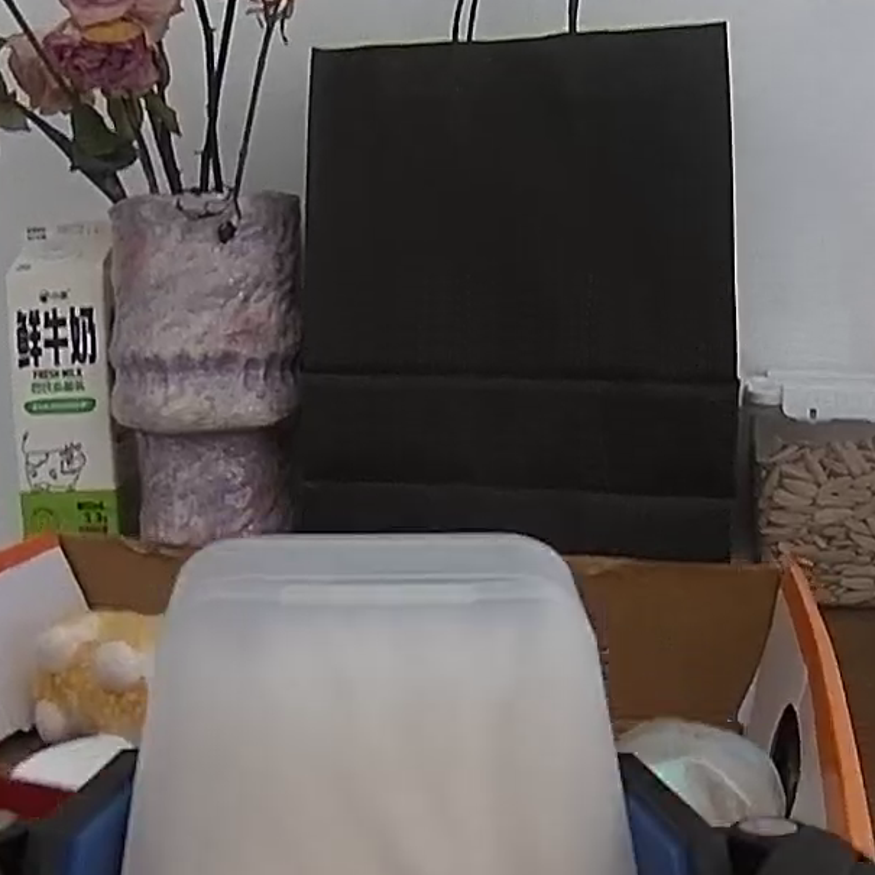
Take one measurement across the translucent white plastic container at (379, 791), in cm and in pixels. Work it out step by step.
Actual size ~ 4.8 cm
Edge pixels: (129, 819), (626, 810)
Apparent size = sqrt((626 - 129)**2 + (819 - 810)**2) = 497 px
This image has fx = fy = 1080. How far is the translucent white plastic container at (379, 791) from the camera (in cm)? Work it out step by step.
Depth = focal length * actual size / apparent size = 1080 * 4.8 / 497 = 10.4 cm
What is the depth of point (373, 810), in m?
0.10
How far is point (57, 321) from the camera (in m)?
0.70
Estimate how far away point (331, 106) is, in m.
0.61
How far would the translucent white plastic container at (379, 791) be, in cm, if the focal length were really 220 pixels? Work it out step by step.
Depth = focal length * actual size / apparent size = 220 * 4.8 / 497 = 2.1 cm
